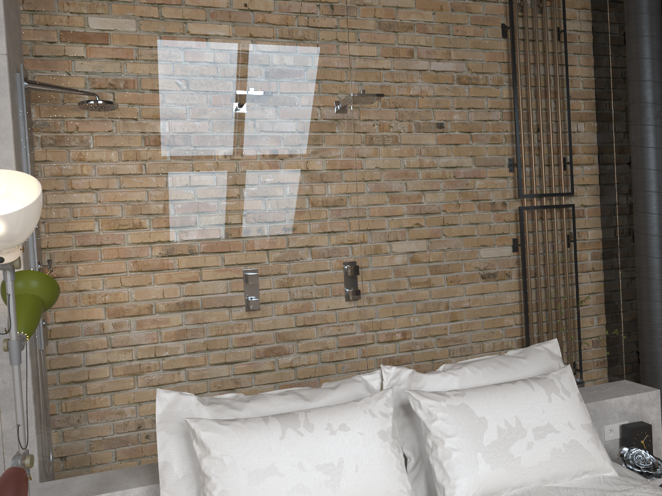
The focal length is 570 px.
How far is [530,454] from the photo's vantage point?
1995mm

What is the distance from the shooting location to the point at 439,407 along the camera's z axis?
2.04 m

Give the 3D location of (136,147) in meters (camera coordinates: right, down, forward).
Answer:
(-0.74, -0.38, 2.18)

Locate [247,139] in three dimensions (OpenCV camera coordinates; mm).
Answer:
(-338, -439, 2312)

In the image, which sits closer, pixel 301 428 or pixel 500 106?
pixel 301 428

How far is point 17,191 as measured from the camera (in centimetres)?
169

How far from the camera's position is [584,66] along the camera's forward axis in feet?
9.31

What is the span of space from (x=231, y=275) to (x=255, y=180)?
0.40 meters

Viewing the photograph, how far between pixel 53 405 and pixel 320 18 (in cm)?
185

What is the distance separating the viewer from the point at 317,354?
2413mm

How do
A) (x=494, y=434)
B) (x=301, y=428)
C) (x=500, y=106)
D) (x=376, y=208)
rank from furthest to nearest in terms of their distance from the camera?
(x=500, y=106) > (x=376, y=208) > (x=494, y=434) > (x=301, y=428)

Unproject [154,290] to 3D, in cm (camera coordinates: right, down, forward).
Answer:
(-68, 16, 220)

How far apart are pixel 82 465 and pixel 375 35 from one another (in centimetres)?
209

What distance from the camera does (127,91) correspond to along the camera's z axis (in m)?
2.17

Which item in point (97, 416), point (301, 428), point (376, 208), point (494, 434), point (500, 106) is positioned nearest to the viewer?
point (301, 428)

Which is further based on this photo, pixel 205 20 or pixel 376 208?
pixel 376 208

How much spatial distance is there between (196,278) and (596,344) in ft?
6.54

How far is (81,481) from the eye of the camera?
6.81ft

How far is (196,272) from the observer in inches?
88.7

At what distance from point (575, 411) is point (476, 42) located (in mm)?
1652

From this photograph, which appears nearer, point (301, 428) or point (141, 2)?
point (301, 428)

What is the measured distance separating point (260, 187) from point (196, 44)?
2.00 ft

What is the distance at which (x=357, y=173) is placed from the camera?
2.46 m
